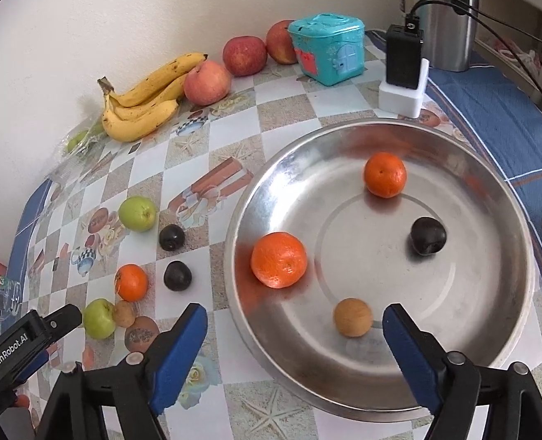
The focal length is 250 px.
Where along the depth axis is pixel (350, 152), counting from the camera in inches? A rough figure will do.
8 inches
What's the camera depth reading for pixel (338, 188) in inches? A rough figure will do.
8 inches
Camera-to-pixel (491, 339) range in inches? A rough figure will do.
4 inches
